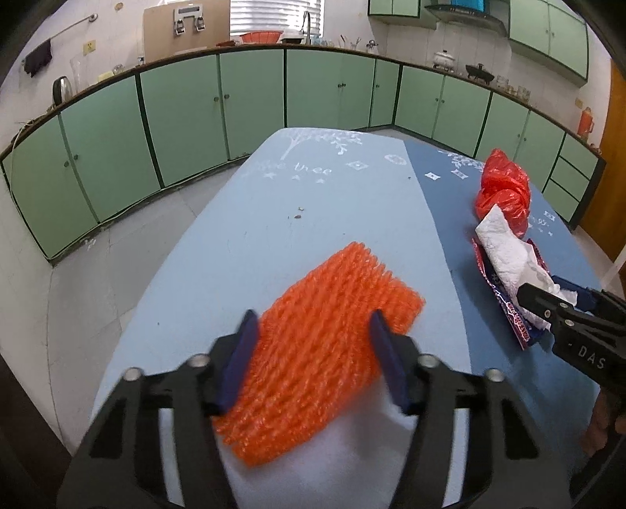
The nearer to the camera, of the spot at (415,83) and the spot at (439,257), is the spot at (439,257).
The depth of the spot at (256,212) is 21 cm.
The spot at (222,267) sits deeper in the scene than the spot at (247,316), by 6 cm.
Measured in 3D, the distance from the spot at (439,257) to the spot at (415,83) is 245 cm.
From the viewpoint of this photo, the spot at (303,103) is 139 cm away.
